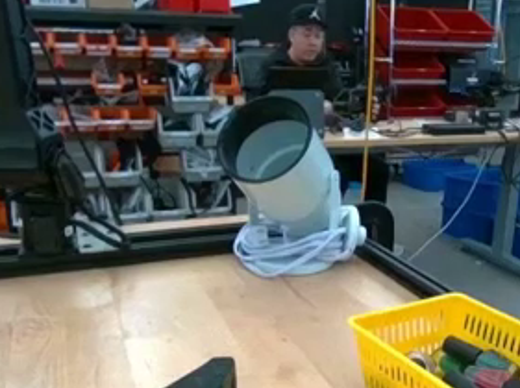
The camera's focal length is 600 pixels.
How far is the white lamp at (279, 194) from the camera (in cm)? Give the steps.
True span: about 20.0 cm
Endpoints: (240, 108), (314, 271)
Span in pixels = sqrt((314 - 240)^2 + (271 - 108)^2) = 179 px
Distance from the camera = focal length * true span / span in pixels = 600 * 20.0 / 179 = 67.0 cm
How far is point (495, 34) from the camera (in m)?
4.682
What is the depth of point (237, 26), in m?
2.190
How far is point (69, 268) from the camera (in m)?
0.694
